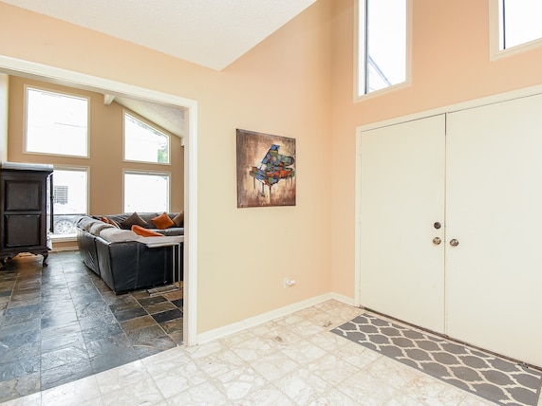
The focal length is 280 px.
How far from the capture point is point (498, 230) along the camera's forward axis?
7.63ft

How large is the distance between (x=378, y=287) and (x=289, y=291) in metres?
1.01

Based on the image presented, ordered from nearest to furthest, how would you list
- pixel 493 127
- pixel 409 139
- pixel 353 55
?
pixel 493 127 → pixel 409 139 → pixel 353 55

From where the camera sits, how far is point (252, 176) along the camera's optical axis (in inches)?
112

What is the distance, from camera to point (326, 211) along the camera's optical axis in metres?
3.58

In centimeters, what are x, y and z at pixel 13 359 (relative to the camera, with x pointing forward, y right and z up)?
(221, -205, -126)

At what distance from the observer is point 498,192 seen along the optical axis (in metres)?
2.31

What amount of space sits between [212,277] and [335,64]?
301 centimetres

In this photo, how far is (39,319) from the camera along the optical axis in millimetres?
2939

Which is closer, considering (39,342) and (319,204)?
(39,342)

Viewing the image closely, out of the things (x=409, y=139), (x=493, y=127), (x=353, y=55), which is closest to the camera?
(x=493, y=127)

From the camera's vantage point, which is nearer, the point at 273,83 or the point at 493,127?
the point at 493,127

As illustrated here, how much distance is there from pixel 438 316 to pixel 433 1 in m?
3.05

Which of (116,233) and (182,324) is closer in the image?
(182,324)

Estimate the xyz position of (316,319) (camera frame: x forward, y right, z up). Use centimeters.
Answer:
(304, 50, -128)

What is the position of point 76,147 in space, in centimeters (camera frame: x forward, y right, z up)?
(704, -495, 141)

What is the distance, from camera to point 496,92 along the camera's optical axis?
232 centimetres

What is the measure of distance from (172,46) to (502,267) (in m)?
3.23

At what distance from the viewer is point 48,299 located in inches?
138

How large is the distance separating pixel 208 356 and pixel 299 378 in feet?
2.57

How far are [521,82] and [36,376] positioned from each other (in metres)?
4.32

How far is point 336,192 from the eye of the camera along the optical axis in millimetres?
3577

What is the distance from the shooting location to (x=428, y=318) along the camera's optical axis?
2.74 meters
